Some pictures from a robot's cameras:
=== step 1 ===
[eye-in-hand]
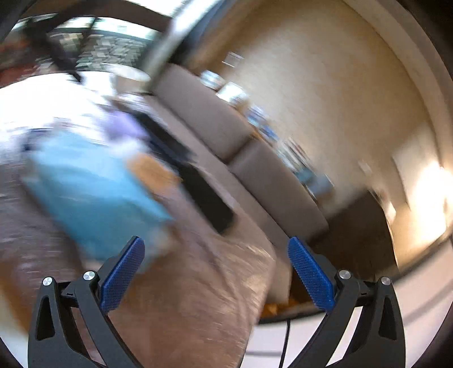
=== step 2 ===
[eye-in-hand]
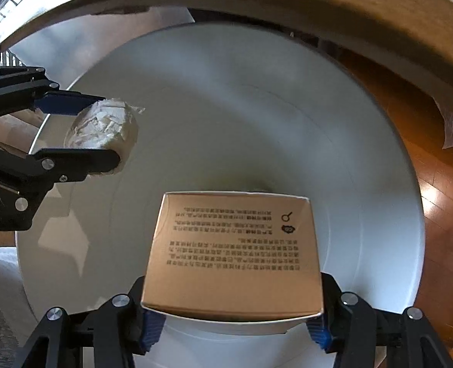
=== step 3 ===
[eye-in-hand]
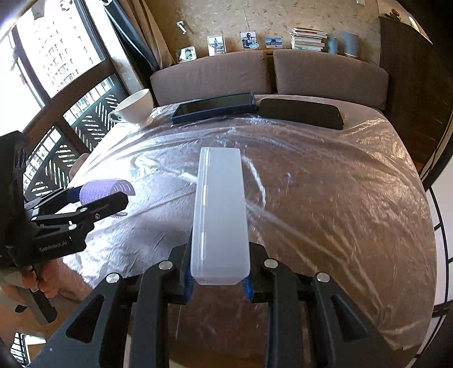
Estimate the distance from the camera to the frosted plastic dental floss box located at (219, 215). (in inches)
3 inches, roughly.
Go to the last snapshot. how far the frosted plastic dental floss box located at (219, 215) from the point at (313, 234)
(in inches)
About 4 inches apart.
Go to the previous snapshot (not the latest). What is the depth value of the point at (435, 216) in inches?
It's about 28 inches away.
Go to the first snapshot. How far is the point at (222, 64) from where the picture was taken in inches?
Roughly 48 inches.
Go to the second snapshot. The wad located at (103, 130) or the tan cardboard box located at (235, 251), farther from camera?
My answer is the wad.
